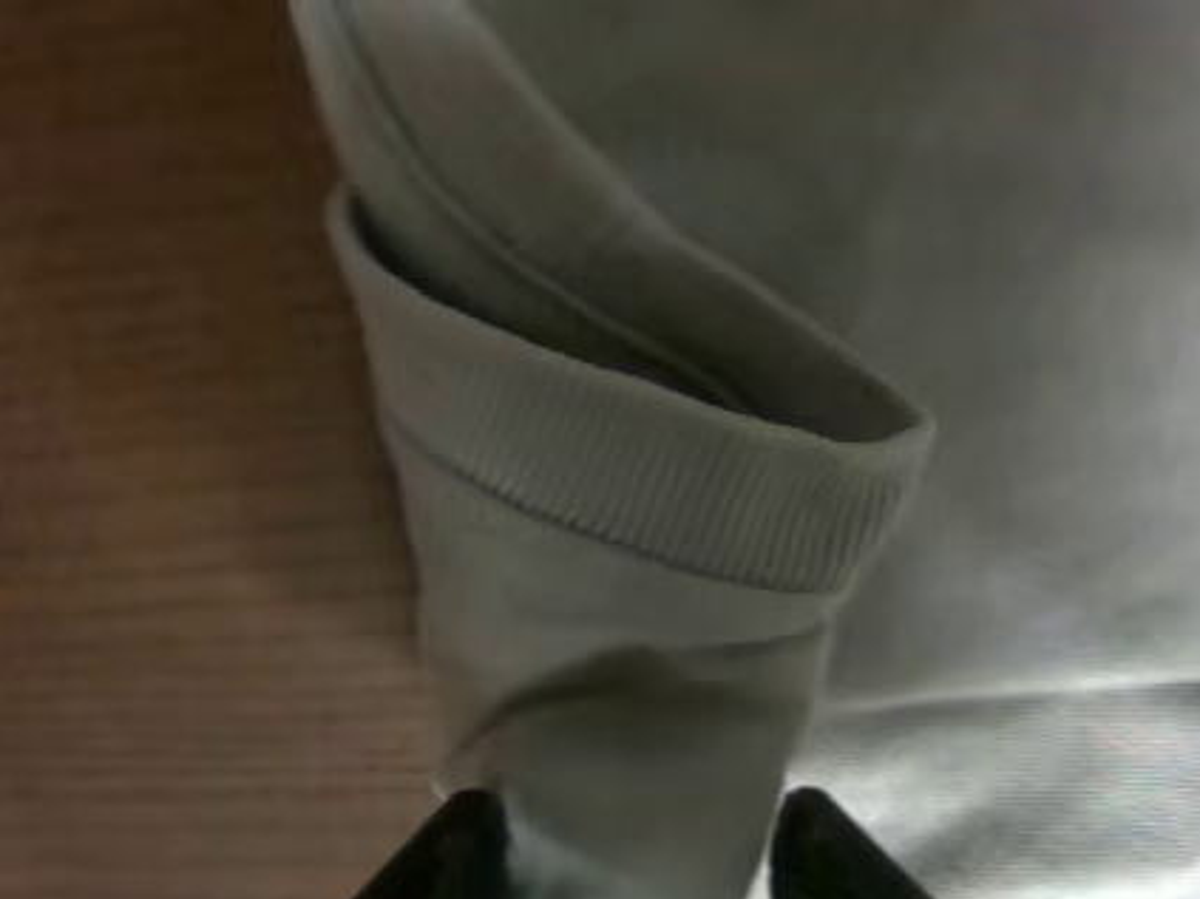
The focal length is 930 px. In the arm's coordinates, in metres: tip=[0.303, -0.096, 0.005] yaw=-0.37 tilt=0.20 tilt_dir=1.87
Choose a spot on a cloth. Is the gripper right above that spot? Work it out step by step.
Cloth: pixel (1116, 231)
Spot straight below the gripper: (641, 780)
Offset right in the picture ~ 0.043 m
Offset up in the picture ~ 0.061 m
Picture right, in the arm's axes = (cos(yaw), sin(yaw)) = (cos(-0.37), sin(-0.37)) = (0.932, -0.362)
Picture up, in the arm's axes = (-sin(yaw), cos(yaw)) = (0.362, 0.932)
Move = offset right * picture right + offset up * picture up = 0.043 * (0.932, -0.362) + 0.061 * (0.362, 0.932) = (0.062, 0.041) m
Goal = tip + move = (0.303, -0.096) + (0.062, 0.041) = (0.365, -0.055) m
Distance to move = sqrt(0.062**2 + 0.041**2) = 0.074 m
Lined up (within 0.02 m)? 0.074 >= 0.02, so no
